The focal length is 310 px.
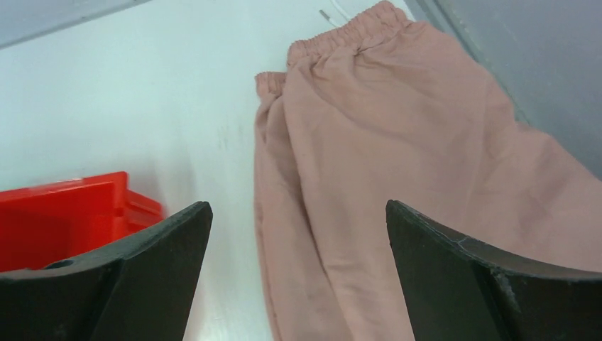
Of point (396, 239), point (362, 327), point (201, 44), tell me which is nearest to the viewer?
point (396, 239)

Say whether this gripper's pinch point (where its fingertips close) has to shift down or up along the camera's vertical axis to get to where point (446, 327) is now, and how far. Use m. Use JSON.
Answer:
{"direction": "down", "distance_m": 0.029}

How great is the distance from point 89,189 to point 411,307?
0.26 metres

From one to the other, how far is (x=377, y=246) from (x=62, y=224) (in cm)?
31.0

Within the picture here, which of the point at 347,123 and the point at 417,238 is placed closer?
the point at 417,238

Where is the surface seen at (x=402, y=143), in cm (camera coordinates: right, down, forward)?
(9.5, -2.6, 28.4)

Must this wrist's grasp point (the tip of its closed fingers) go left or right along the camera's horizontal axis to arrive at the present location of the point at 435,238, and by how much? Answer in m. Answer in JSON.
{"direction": "right", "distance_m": 0.044}

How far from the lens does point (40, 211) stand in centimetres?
27.5

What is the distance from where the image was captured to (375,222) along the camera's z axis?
27.3 centimetres

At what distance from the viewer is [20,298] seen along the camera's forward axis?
50 millimetres

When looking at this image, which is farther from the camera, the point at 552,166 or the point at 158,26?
the point at 158,26

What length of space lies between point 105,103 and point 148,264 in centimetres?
35.9

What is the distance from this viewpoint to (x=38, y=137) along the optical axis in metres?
0.36

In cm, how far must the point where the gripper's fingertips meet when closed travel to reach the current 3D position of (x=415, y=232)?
5.8

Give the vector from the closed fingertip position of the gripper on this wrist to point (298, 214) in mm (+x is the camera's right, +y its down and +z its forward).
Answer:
(1, 22, 130)

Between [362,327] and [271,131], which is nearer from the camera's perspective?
[362,327]

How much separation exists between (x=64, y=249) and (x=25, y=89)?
23.2 cm

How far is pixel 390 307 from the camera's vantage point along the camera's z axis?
258mm

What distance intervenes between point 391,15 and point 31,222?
0.39 m

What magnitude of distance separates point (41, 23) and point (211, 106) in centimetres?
29.6

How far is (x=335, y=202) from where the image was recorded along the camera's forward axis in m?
0.28

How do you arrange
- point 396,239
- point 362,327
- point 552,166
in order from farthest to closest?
point 552,166 → point 362,327 → point 396,239

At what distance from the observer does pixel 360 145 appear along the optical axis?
284 millimetres

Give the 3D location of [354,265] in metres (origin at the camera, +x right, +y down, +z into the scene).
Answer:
(0.048, 0.082, 0.268)

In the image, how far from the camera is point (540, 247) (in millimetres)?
259

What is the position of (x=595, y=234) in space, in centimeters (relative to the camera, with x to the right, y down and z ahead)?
(24.3, 5.2, 24.9)

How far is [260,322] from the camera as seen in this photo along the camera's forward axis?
27.8 cm
